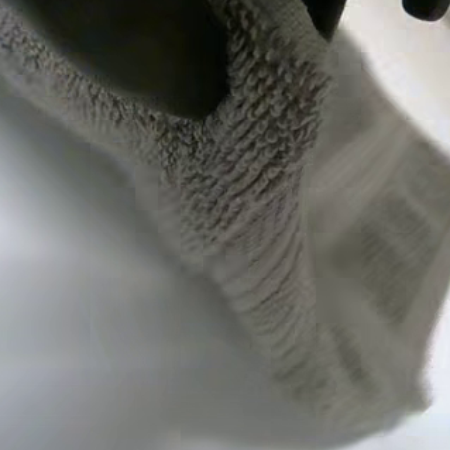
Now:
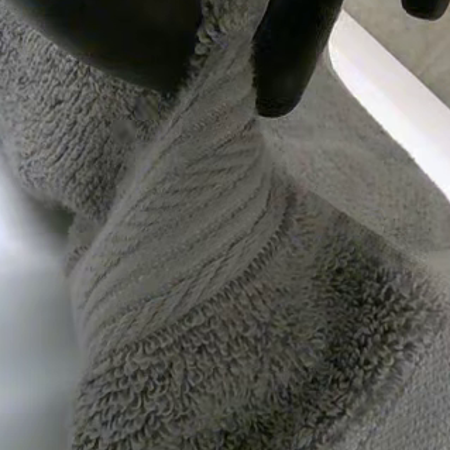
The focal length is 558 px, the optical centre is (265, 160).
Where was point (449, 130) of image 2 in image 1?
out of view
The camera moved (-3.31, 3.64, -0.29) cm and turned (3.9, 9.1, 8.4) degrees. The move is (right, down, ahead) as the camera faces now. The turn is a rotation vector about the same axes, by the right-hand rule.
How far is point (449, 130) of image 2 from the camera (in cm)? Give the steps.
Same point in image 1: out of view, so can't triangulate
Estimated depth ≈ 61.2 cm
